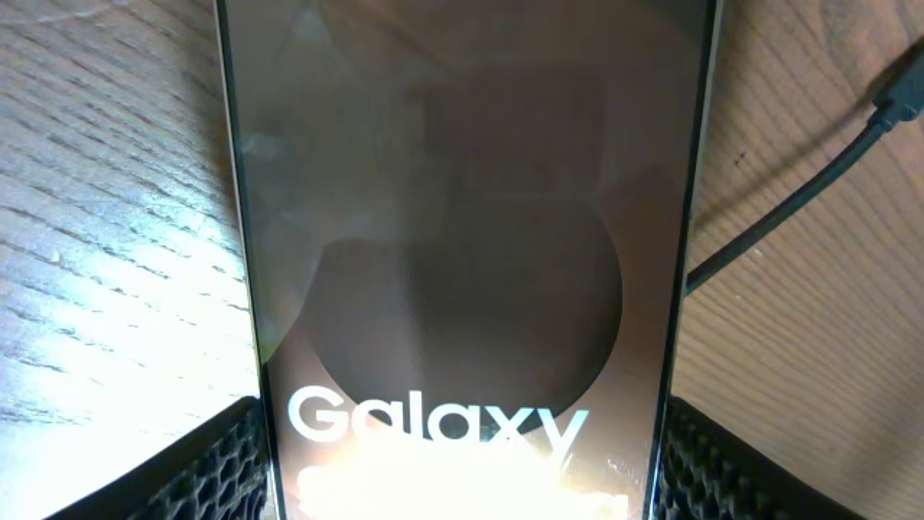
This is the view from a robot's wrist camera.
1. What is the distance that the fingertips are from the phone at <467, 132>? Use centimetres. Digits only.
5.8
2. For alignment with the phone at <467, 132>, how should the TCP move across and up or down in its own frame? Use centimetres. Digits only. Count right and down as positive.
[0.1, -5.8]
